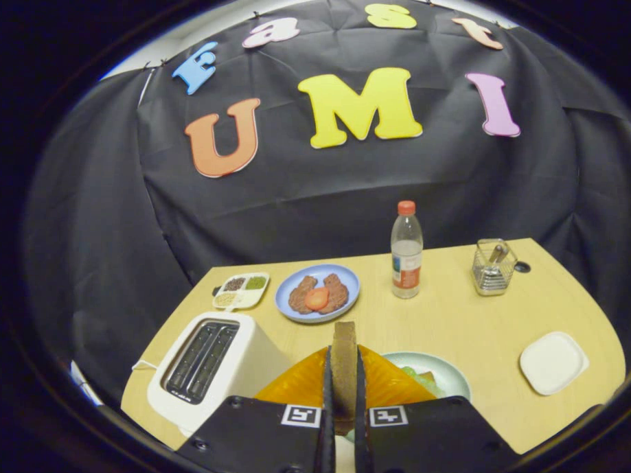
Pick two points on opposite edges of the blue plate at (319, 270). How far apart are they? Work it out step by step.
Actual size ≈ 21.2 cm
Edges: (277, 307), (359, 280)
Apparent size = √((359 − 277)² + (307 − 280)²) = 86 px
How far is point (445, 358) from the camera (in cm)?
30.7
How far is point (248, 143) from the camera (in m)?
0.624
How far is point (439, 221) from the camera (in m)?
0.737
